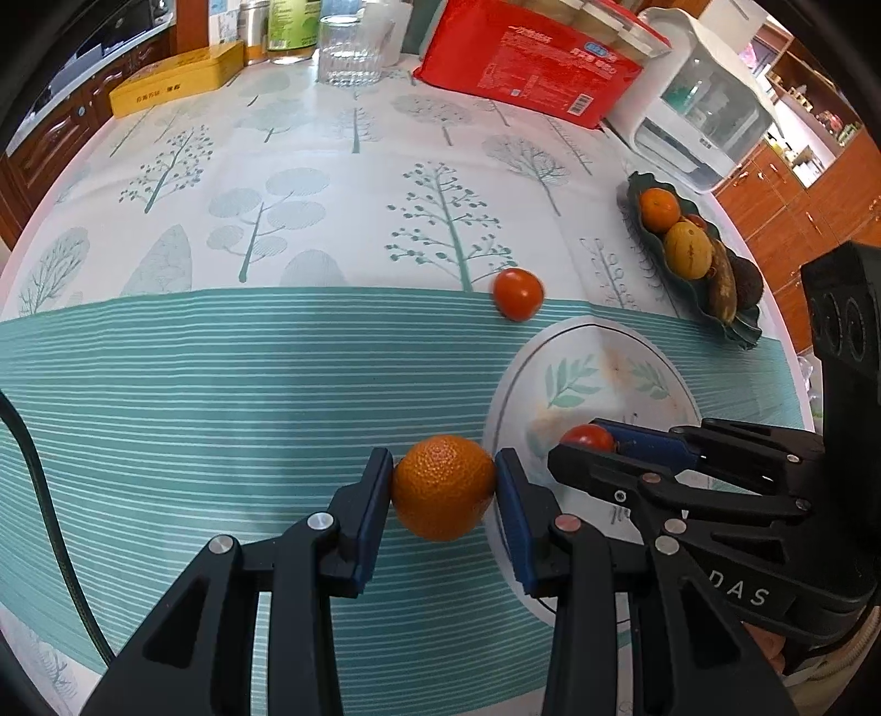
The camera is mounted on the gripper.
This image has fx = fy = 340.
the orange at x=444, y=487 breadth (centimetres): 3.4
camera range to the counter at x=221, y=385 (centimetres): 13.5
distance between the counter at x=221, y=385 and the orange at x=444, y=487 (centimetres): 11.3
